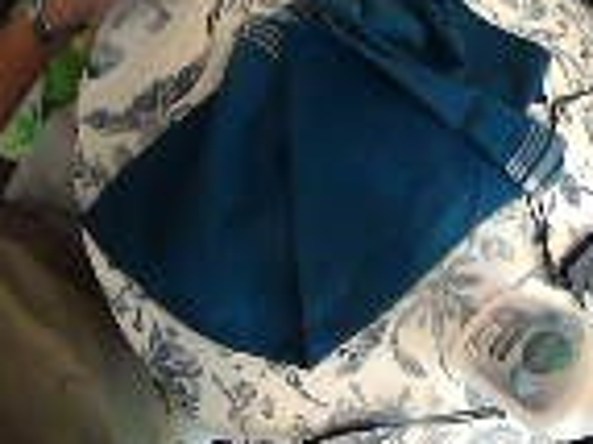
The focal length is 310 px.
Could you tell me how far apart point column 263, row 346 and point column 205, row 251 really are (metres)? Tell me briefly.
Point column 263, row 346 and point column 205, row 251 sit about 0.068 metres from each other.

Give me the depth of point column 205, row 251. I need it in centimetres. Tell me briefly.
The range from the camera to point column 205, row 251 is 19.3 centimetres.

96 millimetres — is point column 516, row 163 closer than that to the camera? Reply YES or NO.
NO

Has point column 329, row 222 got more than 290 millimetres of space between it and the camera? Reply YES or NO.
NO

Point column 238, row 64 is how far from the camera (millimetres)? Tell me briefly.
The camera is separated from point column 238, row 64 by 190 millimetres.

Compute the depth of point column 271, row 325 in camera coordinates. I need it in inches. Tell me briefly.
Point column 271, row 325 appears at a camera distance of 7.9 inches.

